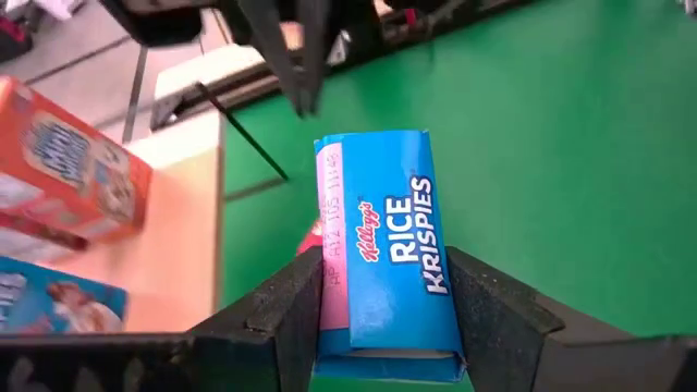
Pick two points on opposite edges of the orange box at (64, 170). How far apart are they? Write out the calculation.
Real size ≈ 8.3 cm
Edge pixels: (47, 224), (81, 121)
Apparent size = √((81 − 47)² + (224 − 121)²) = 108 px
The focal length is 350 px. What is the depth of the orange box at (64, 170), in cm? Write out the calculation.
Depth = focal length × real size ÷ apparent size = 350 × 8.3 ÷ 108 = 26.9 cm
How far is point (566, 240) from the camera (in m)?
0.334
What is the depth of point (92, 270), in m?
0.301
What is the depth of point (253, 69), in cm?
57.2
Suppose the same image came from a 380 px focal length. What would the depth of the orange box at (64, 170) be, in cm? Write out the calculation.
Depth = focal length × real size ÷ apparent size = 380 × 8.3 ÷ 108 = 29.2 cm
